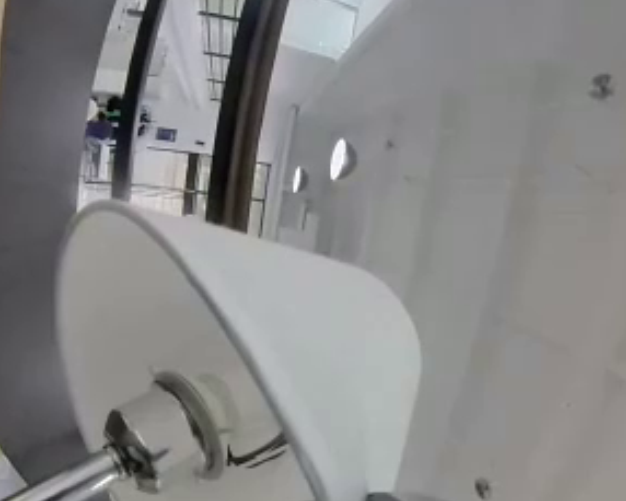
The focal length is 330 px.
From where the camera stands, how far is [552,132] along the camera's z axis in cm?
213.9

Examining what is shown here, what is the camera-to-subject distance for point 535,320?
6.879ft

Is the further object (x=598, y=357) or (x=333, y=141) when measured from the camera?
(x=333, y=141)

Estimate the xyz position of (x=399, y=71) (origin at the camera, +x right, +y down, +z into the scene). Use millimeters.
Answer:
(980, -2179, 3832)

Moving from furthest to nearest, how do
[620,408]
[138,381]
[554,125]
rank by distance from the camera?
[554,125] → [620,408] → [138,381]

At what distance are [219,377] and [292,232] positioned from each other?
549.8cm

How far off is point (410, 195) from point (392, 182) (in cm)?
35.8

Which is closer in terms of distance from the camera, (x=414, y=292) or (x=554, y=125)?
(x=554, y=125)

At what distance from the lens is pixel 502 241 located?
2443 mm

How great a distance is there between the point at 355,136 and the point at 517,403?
3766mm

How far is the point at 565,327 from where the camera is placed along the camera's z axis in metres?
1.884

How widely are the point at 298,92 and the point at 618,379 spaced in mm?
5571

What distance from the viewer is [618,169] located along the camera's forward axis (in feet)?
5.539

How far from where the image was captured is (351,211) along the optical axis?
14.520ft

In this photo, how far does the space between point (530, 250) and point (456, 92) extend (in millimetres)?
1745

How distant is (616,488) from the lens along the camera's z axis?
124.5cm

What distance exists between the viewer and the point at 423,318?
3.074 m

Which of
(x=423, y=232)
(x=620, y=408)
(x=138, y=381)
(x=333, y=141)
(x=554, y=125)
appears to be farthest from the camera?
(x=333, y=141)

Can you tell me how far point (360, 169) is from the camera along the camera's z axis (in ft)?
14.268

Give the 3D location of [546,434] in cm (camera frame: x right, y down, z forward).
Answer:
(171.2, 125.7, 180.7)

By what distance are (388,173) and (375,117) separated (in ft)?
2.888

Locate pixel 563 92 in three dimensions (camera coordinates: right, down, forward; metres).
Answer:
(1.783, -1.270, 2.064)

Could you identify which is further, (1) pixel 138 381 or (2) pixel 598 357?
(2) pixel 598 357
